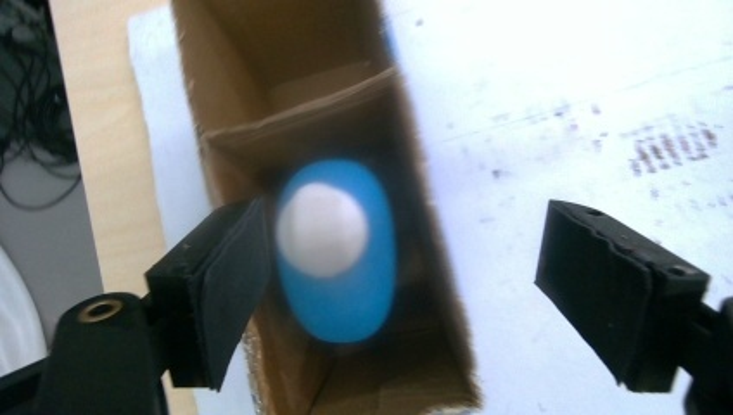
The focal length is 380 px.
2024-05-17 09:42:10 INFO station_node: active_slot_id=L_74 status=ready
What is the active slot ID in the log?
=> The active slot ID is L_74.
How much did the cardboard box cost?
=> Can't tell from the photo.
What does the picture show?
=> A blue, rounded object with a white circular part sits in an open cardboard box with a divider, between two black gripper fingers, with a white surface beside it.
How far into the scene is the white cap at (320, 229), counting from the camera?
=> 135 mm
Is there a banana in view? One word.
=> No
